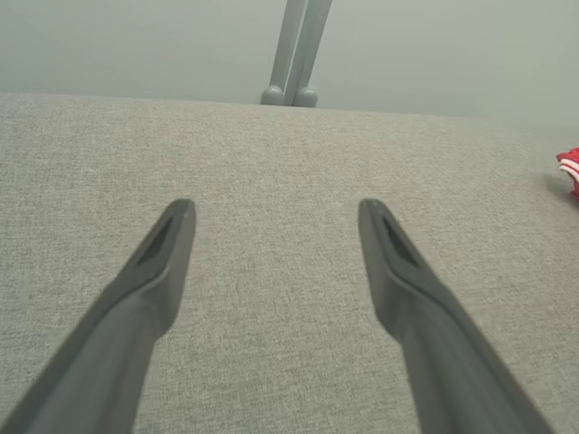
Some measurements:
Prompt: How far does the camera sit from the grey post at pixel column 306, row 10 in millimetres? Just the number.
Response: 641

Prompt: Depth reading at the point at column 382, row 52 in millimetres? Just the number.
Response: 727

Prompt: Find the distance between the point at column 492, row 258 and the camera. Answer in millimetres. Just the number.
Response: 289

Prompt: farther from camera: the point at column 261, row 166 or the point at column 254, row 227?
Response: point at column 261, row 166

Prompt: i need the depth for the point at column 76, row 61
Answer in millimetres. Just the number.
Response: 583

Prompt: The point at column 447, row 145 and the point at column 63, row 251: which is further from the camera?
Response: point at column 447, row 145

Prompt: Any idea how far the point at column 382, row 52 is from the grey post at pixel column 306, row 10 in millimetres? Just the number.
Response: 169

